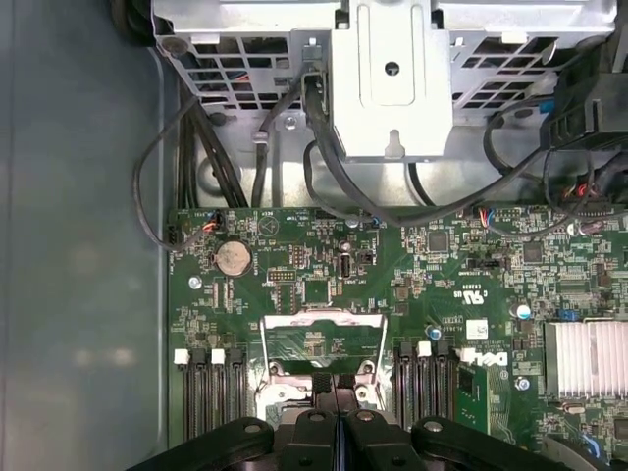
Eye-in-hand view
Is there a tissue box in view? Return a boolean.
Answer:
False
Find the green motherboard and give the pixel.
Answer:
(x=294, y=235)
